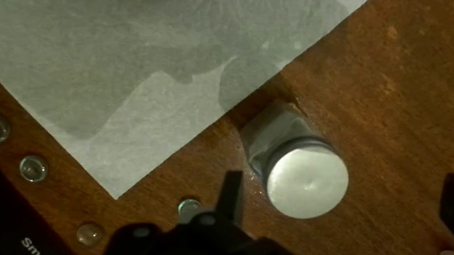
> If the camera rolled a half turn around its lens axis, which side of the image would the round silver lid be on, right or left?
left
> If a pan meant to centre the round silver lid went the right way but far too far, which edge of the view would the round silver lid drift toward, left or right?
left
